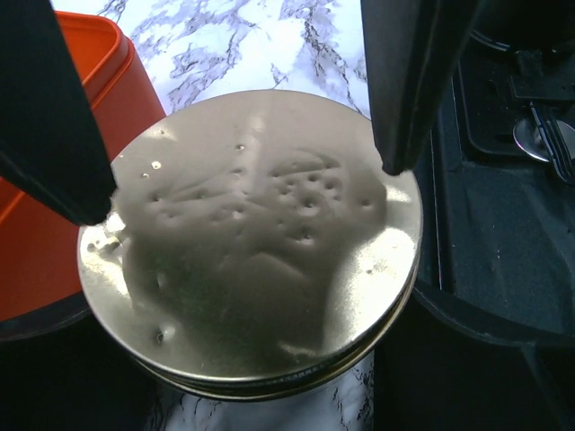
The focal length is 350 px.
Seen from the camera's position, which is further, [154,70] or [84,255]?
[154,70]

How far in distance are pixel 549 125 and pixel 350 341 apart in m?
0.172

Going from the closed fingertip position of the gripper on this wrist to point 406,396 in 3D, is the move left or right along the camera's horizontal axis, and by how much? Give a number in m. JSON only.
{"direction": "right", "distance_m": 0.038}

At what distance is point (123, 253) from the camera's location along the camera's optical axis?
0.078 m

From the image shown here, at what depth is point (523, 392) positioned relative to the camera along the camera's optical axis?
53mm

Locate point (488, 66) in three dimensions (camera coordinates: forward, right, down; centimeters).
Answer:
(19.8, 11.3, -8.7)

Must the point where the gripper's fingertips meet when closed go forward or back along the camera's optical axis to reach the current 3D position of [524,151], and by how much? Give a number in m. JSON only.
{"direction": "forward", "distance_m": 0.019}

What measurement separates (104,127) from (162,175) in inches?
2.70

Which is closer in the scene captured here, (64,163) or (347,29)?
(64,163)

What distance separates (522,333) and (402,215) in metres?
0.033

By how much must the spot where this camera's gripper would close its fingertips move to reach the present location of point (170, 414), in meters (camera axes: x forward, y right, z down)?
(-0.024, -0.036, 0.051)

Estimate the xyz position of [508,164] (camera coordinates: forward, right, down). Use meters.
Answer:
(0.171, 0.108, -0.027)

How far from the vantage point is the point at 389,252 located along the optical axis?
0.078 m

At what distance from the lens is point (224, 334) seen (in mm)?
69

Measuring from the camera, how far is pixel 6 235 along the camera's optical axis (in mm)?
109

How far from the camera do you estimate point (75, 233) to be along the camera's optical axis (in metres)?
0.135

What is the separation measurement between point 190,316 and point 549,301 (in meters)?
0.141

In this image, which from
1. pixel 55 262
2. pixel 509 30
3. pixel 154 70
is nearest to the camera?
pixel 55 262

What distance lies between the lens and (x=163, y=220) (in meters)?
0.082

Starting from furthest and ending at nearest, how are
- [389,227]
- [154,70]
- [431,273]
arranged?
[154,70] → [431,273] → [389,227]

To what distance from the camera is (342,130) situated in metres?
0.094

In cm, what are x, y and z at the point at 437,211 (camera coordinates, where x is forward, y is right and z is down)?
(17.1, 7.2, -0.4)

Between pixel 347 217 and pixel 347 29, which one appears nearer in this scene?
pixel 347 217

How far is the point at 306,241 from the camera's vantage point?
7.8 cm

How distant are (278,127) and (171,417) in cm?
10.7

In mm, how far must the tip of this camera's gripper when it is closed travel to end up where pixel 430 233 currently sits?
79

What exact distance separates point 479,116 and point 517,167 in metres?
0.033
